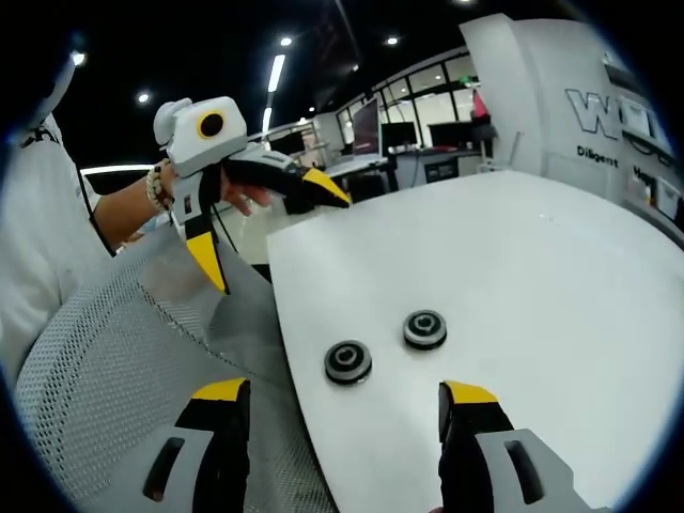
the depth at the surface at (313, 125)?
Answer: around 479.2 cm
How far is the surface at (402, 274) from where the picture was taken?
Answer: around 30.9 cm
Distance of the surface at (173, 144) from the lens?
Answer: around 12.5 cm
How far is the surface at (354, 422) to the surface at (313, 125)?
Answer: around 606.6 cm
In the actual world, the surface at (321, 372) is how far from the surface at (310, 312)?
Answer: around 9.6 cm
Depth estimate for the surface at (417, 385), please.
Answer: around 16.5 cm
